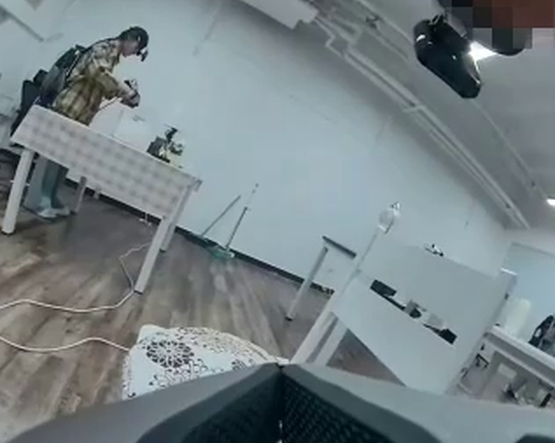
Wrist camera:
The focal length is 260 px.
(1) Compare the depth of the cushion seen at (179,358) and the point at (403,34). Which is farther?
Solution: point at (403,34)
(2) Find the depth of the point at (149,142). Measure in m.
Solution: 2.00
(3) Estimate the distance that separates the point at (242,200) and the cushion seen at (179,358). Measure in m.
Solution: 2.91
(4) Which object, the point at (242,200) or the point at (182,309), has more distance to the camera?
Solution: point at (242,200)
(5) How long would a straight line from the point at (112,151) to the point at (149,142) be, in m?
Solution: 0.81
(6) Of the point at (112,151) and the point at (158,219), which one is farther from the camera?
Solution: point at (158,219)
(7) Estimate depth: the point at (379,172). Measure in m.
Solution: 3.68
